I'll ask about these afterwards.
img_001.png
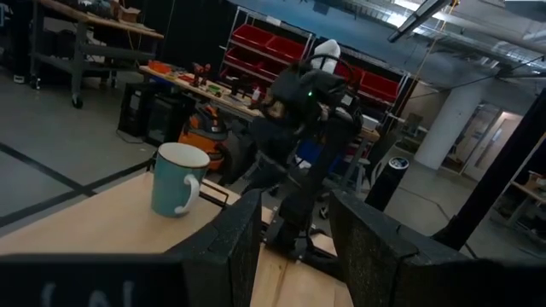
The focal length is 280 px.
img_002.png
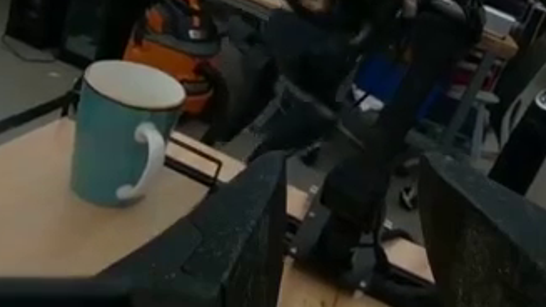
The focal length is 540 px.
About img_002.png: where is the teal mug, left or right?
left
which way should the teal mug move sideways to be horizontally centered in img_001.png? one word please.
right
